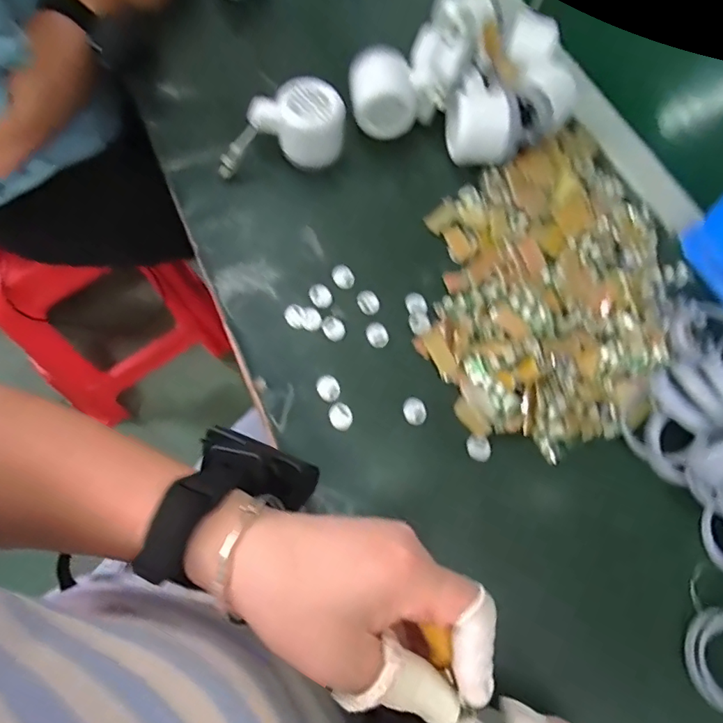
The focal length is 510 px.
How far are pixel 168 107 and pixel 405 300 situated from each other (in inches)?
13.37

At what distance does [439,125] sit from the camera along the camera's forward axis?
0.520m

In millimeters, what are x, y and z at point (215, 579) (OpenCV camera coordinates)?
(-66, 98, 229)

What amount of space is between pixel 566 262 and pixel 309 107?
10.43 inches

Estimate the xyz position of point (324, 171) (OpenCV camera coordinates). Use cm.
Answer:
(-3.6, -18.7, 50.1)

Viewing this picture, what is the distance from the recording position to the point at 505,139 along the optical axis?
0.465 metres

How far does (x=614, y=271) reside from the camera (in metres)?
0.437

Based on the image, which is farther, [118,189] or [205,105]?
[118,189]

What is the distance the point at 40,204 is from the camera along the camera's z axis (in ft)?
2.189

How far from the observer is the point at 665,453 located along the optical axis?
0.376 m

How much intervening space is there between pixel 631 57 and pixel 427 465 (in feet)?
1.535

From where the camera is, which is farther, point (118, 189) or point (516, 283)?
point (118, 189)

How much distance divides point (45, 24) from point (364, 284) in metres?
0.375

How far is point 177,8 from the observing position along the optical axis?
577 mm

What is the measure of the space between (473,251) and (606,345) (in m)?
0.137

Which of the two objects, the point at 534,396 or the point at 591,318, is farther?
the point at 591,318

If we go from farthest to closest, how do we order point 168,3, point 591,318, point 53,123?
point 168,3, point 53,123, point 591,318

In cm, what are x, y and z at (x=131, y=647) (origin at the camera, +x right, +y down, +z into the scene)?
(-9.3, 11.6, 20.5)

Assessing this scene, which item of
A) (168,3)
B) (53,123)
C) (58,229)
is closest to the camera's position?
(53,123)

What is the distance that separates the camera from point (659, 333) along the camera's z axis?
0.418 metres

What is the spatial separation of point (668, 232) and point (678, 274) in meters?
0.042

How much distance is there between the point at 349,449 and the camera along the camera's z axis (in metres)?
0.381

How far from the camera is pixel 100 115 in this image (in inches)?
24.80
